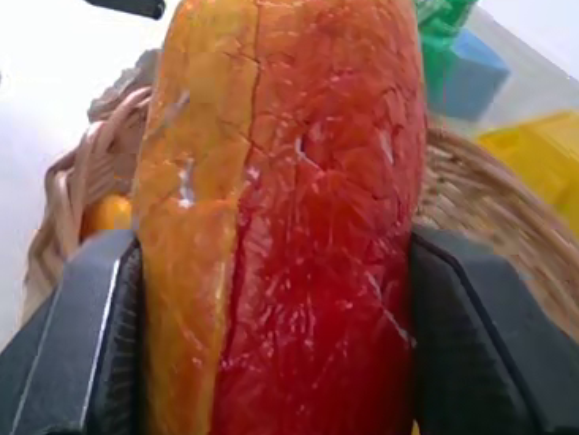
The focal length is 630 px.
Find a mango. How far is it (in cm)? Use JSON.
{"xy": [279, 222], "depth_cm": 7.4}
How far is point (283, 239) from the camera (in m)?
0.07
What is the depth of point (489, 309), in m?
0.07
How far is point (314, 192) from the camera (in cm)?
7.6
